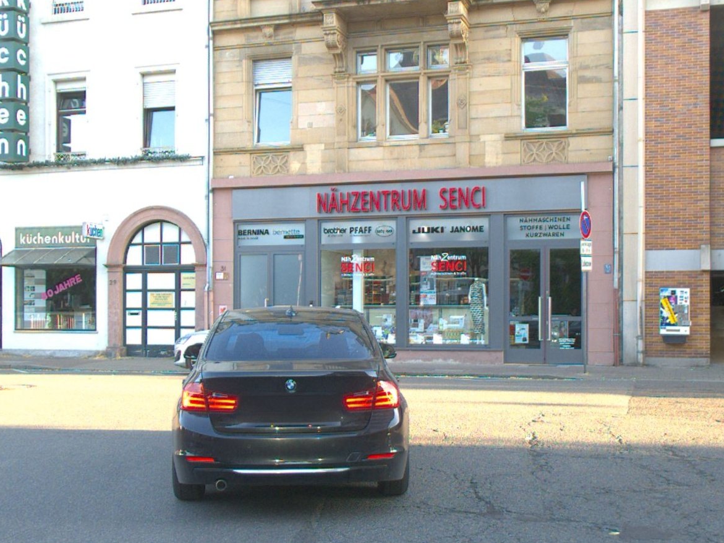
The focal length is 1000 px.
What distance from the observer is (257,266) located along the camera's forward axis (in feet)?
87.3

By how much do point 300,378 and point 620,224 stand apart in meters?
18.3

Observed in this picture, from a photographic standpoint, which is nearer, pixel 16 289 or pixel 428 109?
pixel 428 109

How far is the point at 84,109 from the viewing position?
34.7 metres

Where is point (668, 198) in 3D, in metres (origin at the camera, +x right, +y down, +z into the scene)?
(7.18, -1.62, 23.46)

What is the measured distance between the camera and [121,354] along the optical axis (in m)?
27.7

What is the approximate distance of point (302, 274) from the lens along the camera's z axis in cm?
2629

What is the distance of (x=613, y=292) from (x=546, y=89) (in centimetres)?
935

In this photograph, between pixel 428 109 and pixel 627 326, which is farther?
pixel 428 109

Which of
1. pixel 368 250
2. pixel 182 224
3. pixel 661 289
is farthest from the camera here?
pixel 368 250

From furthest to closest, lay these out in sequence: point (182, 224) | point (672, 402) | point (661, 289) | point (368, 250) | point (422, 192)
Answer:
point (368, 250)
point (182, 224)
point (422, 192)
point (661, 289)
point (672, 402)

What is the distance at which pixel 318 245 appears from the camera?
2606 centimetres

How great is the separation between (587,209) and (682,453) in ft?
42.1

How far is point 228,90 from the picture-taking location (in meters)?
27.0

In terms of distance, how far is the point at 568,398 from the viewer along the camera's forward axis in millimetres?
14728

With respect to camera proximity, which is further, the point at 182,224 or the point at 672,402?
the point at 182,224

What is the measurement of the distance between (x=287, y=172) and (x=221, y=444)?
20.2m

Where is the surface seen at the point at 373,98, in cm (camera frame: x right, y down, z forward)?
(34, -503, 3054)

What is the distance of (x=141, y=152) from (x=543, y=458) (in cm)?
2074

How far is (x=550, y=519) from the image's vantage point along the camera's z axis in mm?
6889

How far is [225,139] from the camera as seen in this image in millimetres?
26938

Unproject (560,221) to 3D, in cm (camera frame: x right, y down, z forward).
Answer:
(481, -116, 2424)

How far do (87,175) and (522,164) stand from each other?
12.2 metres
